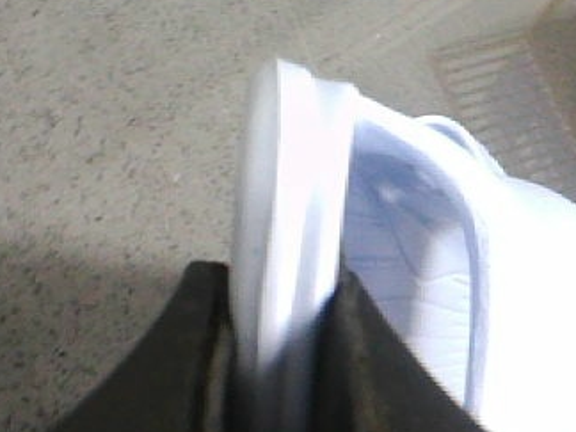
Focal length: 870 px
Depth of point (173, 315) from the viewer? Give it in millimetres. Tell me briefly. Somewhere near 107 millimetres.
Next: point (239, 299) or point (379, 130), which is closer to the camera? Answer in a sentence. That would be point (239, 299).
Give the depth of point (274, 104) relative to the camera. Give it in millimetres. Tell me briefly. 121 millimetres.
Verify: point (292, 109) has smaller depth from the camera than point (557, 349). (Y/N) Y
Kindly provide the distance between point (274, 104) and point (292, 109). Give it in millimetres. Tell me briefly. Looks like 3 millimetres.
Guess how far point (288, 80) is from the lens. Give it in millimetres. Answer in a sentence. I'd estimate 123 millimetres.
